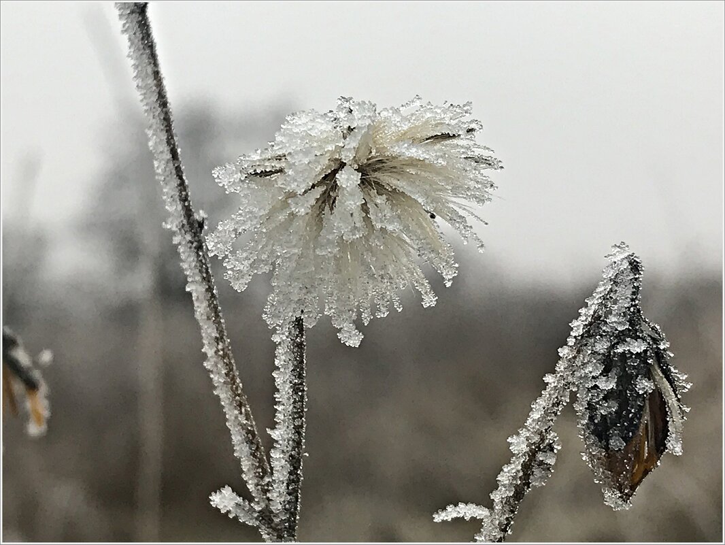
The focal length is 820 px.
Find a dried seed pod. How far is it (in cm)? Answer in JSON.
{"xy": [626, 391], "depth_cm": 6.7}
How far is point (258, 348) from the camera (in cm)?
10.0
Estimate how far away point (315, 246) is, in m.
0.068
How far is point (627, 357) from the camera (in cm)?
6.7
